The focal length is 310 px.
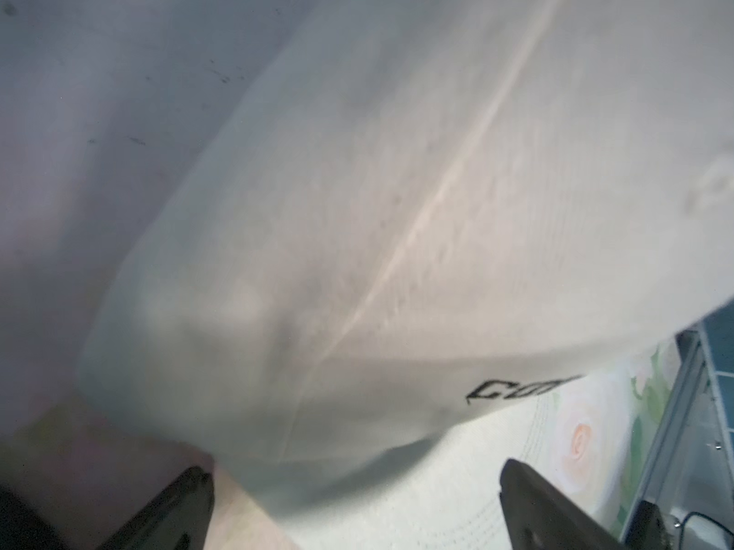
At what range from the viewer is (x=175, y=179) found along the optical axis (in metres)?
0.091

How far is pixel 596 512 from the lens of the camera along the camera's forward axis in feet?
0.761

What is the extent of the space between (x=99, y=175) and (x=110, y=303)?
3.2cm

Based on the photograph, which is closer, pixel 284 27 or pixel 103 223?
pixel 103 223

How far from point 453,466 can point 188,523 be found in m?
0.114

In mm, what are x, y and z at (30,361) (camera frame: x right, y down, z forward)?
(-83, 20, 71)

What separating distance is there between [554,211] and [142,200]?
100mm

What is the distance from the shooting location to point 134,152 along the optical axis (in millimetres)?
86

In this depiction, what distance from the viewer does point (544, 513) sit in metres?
0.066

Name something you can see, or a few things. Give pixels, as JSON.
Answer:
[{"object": "white cap", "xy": [402, 214]}]

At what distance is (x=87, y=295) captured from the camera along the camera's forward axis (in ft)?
0.256

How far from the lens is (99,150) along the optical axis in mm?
82

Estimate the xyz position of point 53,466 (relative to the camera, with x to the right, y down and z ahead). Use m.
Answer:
(-0.080, 0.046, 0.072)

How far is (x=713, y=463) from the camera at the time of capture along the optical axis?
0.400 m

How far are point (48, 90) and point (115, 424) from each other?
0.082 m

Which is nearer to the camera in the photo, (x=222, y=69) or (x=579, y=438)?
(x=222, y=69)

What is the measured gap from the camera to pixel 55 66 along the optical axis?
0.078 metres

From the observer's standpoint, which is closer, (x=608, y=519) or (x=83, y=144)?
(x=83, y=144)
